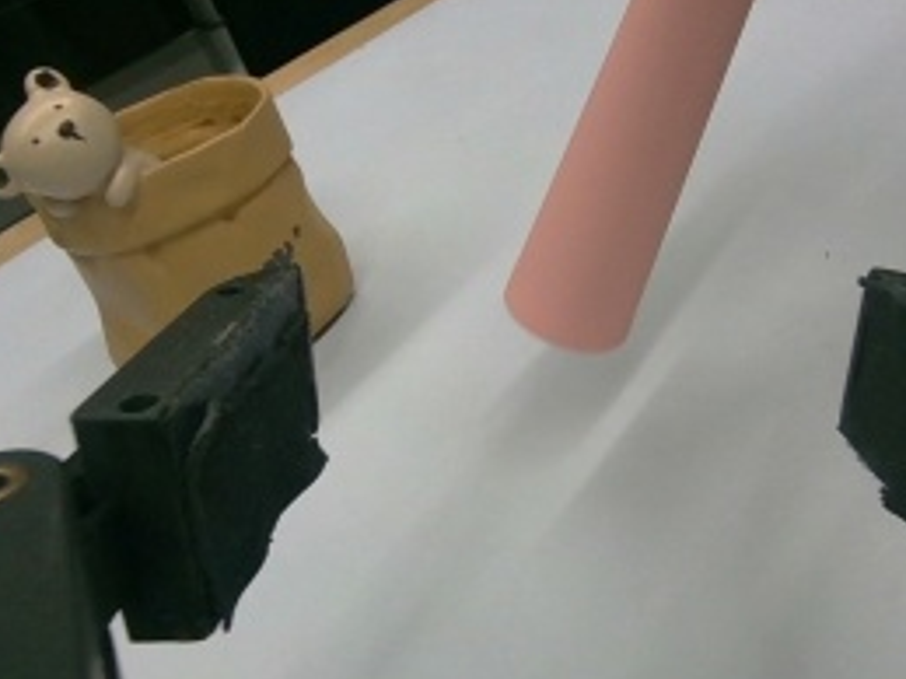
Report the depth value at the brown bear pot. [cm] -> 22 cm.
